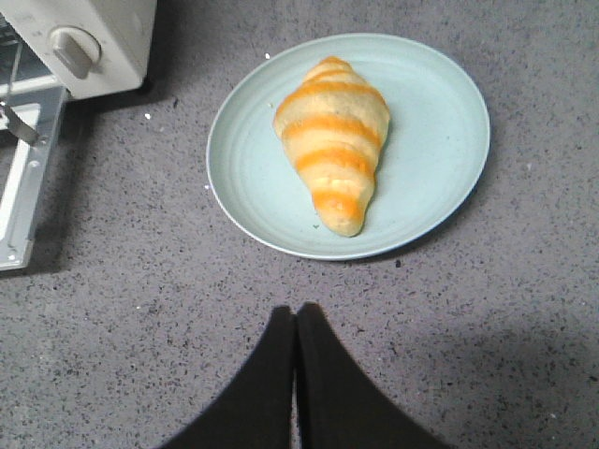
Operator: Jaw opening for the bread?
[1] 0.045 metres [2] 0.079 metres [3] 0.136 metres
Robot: [2]
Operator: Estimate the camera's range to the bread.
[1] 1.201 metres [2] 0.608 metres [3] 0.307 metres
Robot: [3]
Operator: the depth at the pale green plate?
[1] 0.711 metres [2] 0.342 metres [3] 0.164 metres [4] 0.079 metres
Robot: [2]
